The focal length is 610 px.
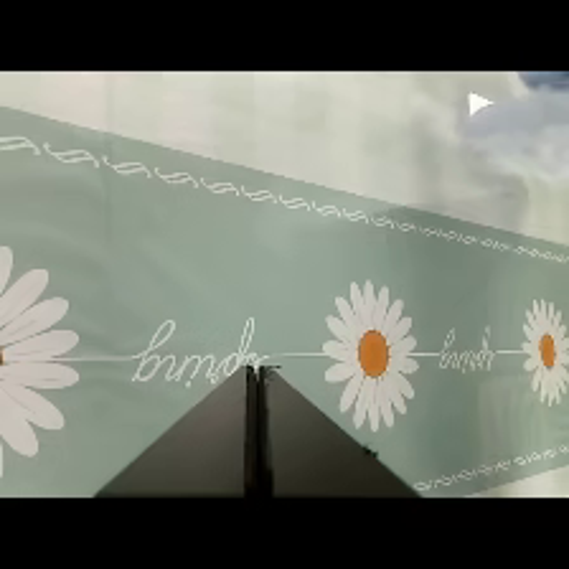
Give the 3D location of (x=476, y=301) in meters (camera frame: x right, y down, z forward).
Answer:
(0.214, 0.007, 0.618)

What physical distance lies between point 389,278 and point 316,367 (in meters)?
0.12

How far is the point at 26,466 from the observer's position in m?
0.31

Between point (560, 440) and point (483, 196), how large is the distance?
300 millimetres

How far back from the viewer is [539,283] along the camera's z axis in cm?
71.6

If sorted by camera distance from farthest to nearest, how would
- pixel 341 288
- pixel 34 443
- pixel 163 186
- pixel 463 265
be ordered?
1. pixel 463 265
2. pixel 341 288
3. pixel 163 186
4. pixel 34 443

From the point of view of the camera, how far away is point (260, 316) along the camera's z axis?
42.6cm

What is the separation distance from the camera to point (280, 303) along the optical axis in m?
0.44

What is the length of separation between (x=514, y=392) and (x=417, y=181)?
10.03 inches

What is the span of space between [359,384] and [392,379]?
0.140 feet

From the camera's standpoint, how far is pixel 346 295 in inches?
19.23

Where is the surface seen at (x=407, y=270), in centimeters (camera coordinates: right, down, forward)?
(12.7, -2.1, 54.6)

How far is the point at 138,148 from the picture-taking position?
1.233 feet

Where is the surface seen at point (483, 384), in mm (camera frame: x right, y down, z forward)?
(219, 91, 610)

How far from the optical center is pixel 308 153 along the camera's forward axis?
47.8 centimetres

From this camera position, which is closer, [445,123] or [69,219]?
[69,219]

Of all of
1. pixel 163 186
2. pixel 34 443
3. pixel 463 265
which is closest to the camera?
pixel 34 443

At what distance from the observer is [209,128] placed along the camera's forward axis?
0.41 m

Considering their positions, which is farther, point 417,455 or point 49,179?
point 417,455

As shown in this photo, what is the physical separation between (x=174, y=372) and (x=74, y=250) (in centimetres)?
9.4

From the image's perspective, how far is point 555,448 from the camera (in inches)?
27.48

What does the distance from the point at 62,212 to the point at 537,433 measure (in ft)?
1.86

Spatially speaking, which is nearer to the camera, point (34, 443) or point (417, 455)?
point (34, 443)
